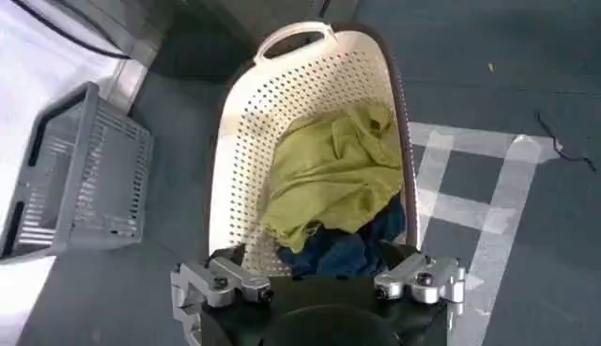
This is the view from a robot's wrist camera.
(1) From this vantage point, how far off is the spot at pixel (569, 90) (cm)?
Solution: Approx. 39.3 cm.
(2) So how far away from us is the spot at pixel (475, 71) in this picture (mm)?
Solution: Approx. 460 mm.
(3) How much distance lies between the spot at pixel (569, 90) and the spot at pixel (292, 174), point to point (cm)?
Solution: Approx. 37.8 cm.
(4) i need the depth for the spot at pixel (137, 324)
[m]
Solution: Approx. 0.664 m.
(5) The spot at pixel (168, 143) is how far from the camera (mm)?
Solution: Approx. 809 mm.
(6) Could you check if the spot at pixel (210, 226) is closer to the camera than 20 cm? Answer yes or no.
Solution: No.
